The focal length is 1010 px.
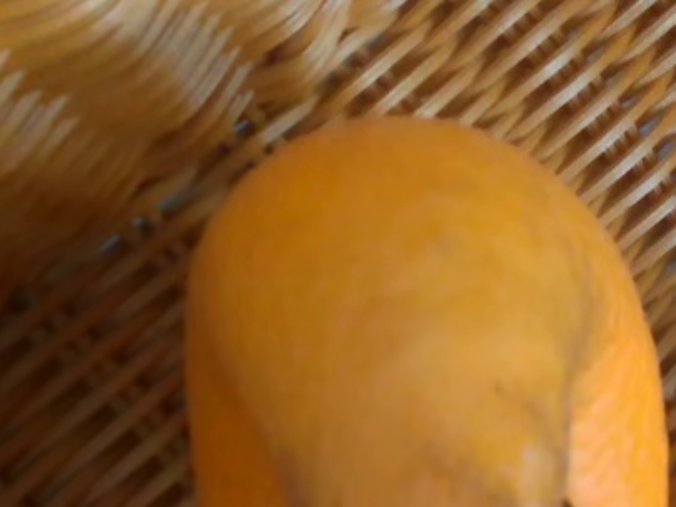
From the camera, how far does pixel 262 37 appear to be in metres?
0.147

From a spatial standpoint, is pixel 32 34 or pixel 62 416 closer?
pixel 32 34

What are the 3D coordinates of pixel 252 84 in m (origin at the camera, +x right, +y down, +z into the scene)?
(-0.013, -0.026, 0.154)

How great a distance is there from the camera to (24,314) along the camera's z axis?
15.5 cm

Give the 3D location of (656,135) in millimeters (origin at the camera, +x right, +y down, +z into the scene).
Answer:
(55, -20, 173)

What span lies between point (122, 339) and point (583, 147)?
0.271 feet

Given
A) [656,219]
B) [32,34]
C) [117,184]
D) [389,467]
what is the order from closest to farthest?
[389,467] < [32,34] < [117,184] < [656,219]

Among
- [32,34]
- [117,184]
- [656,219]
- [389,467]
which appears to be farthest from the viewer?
[656,219]

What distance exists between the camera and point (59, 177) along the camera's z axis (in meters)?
0.139

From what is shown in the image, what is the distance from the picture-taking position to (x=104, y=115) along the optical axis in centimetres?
13.5

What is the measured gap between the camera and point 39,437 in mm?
156

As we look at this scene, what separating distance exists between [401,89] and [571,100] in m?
0.030

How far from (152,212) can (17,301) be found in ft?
0.077

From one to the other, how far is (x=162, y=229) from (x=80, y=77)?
0.037 meters

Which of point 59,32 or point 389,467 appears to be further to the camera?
point 59,32

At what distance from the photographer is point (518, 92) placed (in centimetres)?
16.8

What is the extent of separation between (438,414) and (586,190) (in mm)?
95

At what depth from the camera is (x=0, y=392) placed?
155mm

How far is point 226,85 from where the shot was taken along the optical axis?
0.150 m

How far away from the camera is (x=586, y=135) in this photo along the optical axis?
0.569 feet

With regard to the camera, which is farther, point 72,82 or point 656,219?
point 656,219

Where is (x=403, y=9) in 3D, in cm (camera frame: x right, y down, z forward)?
(1.1, -4.0, 16.6)
